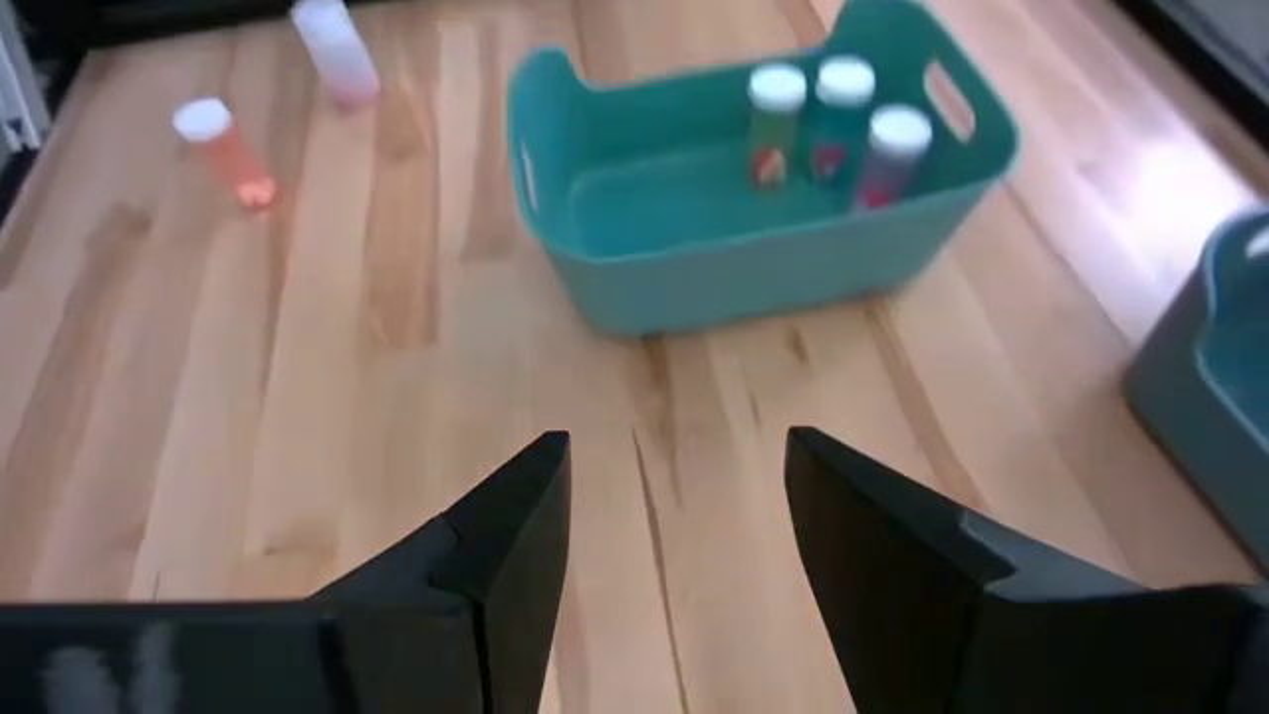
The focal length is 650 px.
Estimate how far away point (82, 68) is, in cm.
48.3
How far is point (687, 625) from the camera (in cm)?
23.8
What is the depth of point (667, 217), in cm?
34.6
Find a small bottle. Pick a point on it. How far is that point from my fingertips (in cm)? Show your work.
Where the fingertips would meet: pixel (693, 462), depth ≈ 10.9 cm
Small bottle: pixel (778, 80), depth ≈ 30.8 cm
Ahead = object depth − fingertip depth = 30.8 − 10.9 = 19.9 cm
Right of the fingertips ≈ 6.0 cm
Down from the fingertips ≈ -14.9 cm
Distance = √(ahead² + right² + down²) = √(19.9² + 6.0² + (-14.9)²) = 25.6 cm
